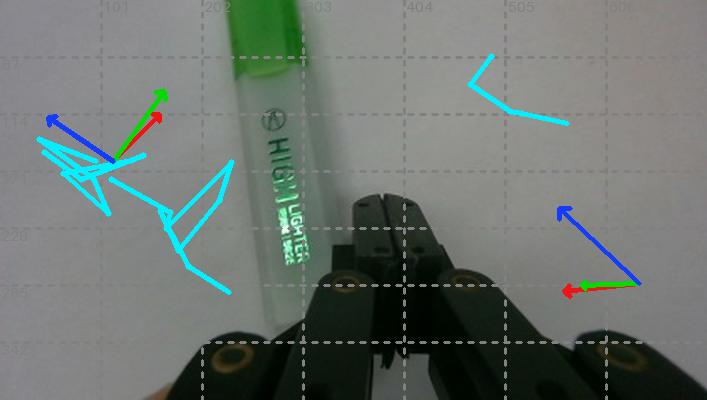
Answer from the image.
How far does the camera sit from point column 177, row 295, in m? 0.113 meters.
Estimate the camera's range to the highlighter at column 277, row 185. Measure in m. 0.118 meters.
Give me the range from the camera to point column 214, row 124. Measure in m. 0.124 meters.
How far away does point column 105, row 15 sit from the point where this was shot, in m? 0.132 meters.
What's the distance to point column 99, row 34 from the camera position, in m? 0.131 meters.
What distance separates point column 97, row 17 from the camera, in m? 0.132 meters.
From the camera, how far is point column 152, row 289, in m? 0.113 meters.
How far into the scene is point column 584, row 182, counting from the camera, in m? 0.121 meters.
